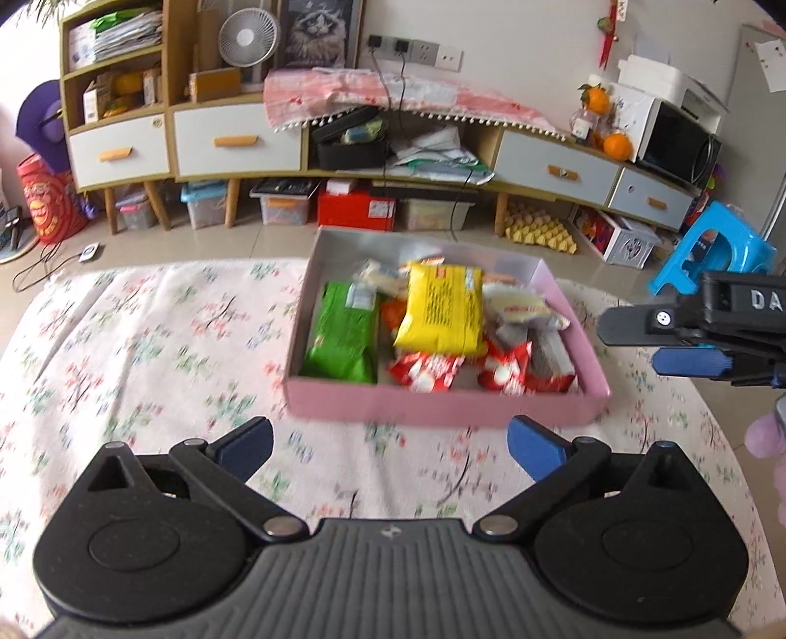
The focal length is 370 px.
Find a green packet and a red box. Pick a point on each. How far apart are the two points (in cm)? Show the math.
Green packet: at (341, 334), depth ≈ 25.4 cm
Red box: at (355, 209), depth ≈ 102.2 cm
Gap across the image ≈ 36.9 cm
Depth gap = 102.2 − 25.4 = 76.8 cm
Total distance = √(gap across the image² + depth gap²) = √(36.9² + 76.8²) = 85.2 cm
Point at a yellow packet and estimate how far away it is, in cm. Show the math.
Location: (442, 309)
Edges: (407, 302), (482, 313)
Apparent size = √((482 − 407)² + (313 − 302)²) = 76 px
Physical size ≈ 5.4 cm
Distance from the camera = focal length × physical size / apparent size = 370 × 5.4 / 76 = 26.3 cm
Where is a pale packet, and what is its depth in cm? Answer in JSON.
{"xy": [520, 306], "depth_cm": 31.3}
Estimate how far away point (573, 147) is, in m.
0.920
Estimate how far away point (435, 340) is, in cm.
24.1
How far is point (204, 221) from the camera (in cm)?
100.8
